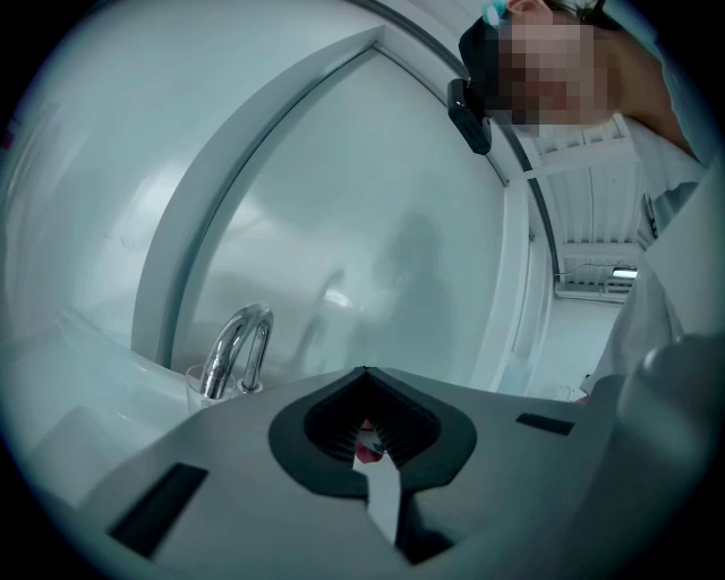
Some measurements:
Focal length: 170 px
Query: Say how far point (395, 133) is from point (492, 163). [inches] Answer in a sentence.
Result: My estimate is 44.5 inches.
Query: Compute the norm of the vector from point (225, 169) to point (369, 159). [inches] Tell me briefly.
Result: Best guess: 18.7 inches.
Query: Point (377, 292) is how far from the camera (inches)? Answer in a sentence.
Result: The depth is 23.0 inches.
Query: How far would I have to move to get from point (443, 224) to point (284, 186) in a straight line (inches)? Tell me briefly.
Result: Close to 26.9 inches.
